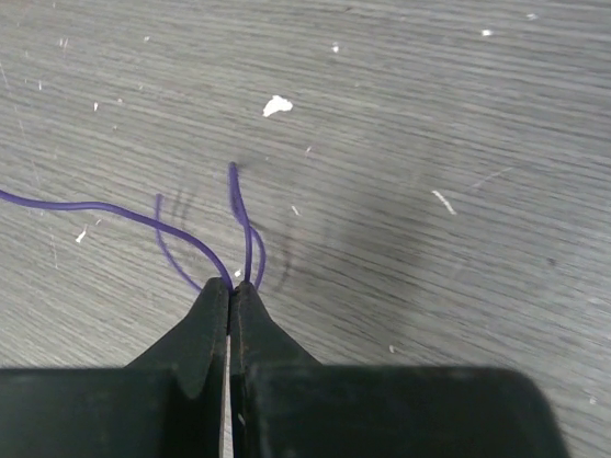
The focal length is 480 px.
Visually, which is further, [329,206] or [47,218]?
[47,218]

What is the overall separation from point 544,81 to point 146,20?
5.58 inches

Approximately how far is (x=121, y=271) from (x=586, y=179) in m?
0.17

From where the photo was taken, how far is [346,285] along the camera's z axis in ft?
0.55

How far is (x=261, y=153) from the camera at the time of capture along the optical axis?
0.17m

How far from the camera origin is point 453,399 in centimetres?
3.5

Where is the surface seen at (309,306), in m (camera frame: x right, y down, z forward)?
(0.001, 0.028, 0.172)

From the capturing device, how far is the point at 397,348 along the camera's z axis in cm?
16.4

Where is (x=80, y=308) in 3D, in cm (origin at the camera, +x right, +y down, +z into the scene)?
(-10.3, 3.6, 20.5)

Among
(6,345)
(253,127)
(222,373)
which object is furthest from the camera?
(6,345)

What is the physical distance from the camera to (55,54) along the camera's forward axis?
0.20 m

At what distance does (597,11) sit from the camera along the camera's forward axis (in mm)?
140

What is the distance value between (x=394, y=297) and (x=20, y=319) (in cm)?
18.0

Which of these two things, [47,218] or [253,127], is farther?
[47,218]

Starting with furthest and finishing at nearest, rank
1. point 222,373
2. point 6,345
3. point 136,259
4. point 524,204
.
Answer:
point 6,345 → point 136,259 → point 524,204 → point 222,373

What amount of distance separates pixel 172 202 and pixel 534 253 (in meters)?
0.13

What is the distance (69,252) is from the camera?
20.4cm

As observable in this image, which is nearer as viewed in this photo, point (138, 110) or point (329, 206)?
point (329, 206)

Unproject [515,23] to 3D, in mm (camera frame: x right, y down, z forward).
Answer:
(59, -59, 146)

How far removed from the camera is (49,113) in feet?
0.66

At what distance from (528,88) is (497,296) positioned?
62mm

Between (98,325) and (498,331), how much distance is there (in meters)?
0.16

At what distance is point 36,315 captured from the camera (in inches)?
8.41
